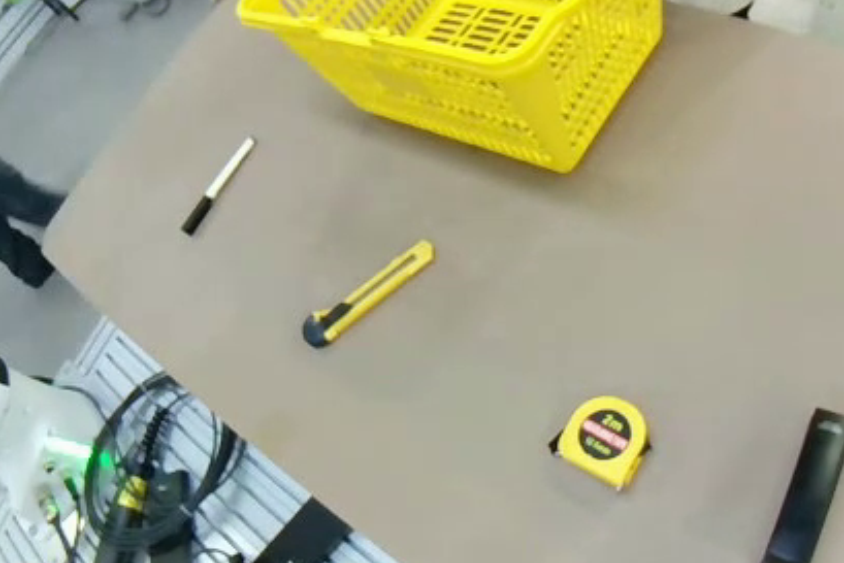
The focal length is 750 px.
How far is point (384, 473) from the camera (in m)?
0.61
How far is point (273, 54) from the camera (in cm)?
89.2
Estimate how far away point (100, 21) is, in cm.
308.9
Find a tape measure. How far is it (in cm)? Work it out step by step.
Pixel: (603, 440)
Endpoints: (585, 471), (627, 402)
Span in pixels = sqrt((627 - 585)^2 + (471 - 402)^2) = 81 px
True span ≈ 5.8 cm
Distance = focal length * true span / span in pixels = 750 * 5.8 / 81 = 53.7 cm
